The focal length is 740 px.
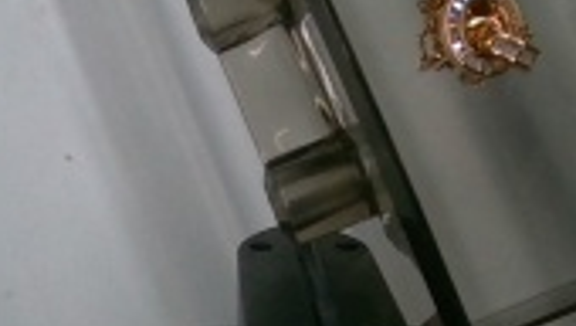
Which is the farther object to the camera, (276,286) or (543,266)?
(543,266)

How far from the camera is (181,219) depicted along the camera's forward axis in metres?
0.130

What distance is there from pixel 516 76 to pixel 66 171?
84 millimetres

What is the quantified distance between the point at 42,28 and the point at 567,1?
0.097 meters

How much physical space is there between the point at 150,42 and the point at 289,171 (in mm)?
74

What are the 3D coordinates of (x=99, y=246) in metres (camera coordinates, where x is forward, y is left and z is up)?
(0.127, 0.033, -0.015)

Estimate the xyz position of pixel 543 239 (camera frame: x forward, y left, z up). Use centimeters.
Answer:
(13.4, -4.5, -1.4)

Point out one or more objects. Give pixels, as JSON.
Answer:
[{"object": "small clear drawer handle", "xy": [276, 83]}]

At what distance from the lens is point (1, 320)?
123mm

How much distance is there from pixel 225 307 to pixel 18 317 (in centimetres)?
3.6

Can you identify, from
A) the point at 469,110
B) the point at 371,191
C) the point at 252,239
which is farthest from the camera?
the point at 469,110

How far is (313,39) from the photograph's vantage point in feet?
0.282

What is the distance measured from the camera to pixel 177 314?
4.96 inches

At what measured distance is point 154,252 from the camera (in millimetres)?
128

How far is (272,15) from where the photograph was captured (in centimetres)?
8.8

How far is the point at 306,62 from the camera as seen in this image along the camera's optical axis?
3.43 inches

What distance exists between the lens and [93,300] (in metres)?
0.125
